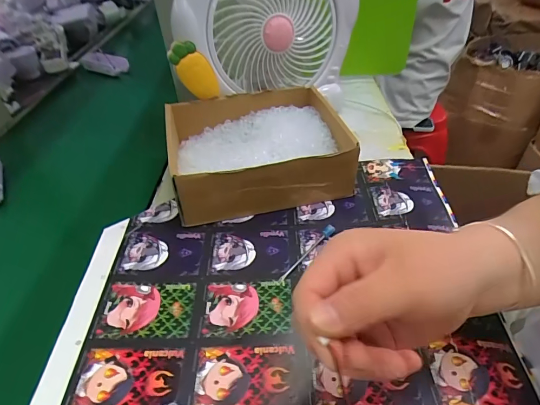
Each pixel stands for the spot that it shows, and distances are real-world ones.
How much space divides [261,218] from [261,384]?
185mm

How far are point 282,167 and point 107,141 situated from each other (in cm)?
56.5

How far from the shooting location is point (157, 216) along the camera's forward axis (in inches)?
16.64

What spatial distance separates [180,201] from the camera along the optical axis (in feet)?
1.279

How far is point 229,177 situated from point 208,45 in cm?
21.6

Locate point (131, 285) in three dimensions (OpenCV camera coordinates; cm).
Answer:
(-13.4, 8.0, 35.4)

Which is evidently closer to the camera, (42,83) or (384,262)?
(384,262)

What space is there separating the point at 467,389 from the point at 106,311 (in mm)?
303

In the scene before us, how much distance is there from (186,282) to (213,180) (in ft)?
0.345

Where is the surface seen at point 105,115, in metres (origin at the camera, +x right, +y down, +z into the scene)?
(-0.349, -0.184, 0.779)

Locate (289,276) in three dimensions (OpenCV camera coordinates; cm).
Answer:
(1.9, 7.3, 36.1)

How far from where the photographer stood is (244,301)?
34.1cm

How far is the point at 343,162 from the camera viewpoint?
406 millimetres

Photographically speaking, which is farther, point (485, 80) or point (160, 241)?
point (485, 80)

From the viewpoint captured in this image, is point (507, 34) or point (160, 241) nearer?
point (160, 241)

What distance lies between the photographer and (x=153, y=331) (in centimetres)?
32.2

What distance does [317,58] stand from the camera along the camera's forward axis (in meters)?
0.545

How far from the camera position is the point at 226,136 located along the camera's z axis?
1.646 ft

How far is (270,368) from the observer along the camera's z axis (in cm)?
29.4

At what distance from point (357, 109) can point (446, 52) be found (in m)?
0.540

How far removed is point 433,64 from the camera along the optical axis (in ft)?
3.167

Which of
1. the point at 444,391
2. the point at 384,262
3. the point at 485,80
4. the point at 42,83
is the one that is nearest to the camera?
the point at 384,262

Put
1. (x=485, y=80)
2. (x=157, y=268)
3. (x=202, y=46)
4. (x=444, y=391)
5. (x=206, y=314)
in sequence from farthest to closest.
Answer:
(x=485, y=80), (x=202, y=46), (x=157, y=268), (x=206, y=314), (x=444, y=391)
